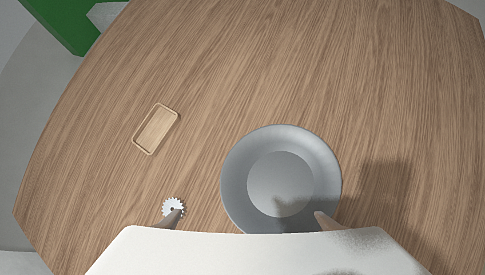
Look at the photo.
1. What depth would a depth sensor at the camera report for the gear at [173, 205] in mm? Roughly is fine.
393 mm from the camera.
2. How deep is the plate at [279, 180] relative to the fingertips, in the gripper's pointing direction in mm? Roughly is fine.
Still 243 mm.
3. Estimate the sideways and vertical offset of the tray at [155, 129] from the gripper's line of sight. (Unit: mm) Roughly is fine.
Correction is 176 mm to the left and 18 mm up.
